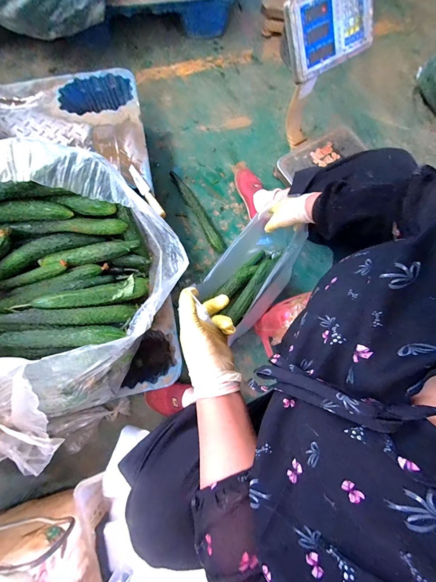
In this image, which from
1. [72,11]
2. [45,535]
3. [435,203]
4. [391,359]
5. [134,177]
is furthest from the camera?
[72,11]

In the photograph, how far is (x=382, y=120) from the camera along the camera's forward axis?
1040 mm

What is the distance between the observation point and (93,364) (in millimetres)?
469

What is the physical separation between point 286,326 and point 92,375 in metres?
0.41

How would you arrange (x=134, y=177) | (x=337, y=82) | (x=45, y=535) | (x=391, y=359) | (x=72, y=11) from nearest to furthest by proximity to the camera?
(x=391, y=359) → (x=45, y=535) → (x=134, y=177) → (x=72, y=11) → (x=337, y=82)

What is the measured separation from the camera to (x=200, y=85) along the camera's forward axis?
1.00 meters

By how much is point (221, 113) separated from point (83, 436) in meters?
1.20

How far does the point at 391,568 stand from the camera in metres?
0.13

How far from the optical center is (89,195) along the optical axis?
501mm

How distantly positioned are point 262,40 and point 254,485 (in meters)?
1.53

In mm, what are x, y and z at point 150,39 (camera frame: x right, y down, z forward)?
(-266, -996, 1001)

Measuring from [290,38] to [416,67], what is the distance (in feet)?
3.21

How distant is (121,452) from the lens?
0.56 m

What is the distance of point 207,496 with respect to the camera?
0.874 ft

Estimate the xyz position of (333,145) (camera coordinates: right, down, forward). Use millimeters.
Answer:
(395, -498, 863)

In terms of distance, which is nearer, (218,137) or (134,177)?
(134,177)

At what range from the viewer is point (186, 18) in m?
0.96

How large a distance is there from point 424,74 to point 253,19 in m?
0.75

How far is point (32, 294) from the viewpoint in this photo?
0.53 meters

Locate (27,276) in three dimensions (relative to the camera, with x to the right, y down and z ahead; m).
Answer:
(-0.419, -0.032, 0.556)

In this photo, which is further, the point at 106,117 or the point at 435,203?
the point at 106,117

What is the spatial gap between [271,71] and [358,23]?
474mm

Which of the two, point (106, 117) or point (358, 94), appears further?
point (358, 94)
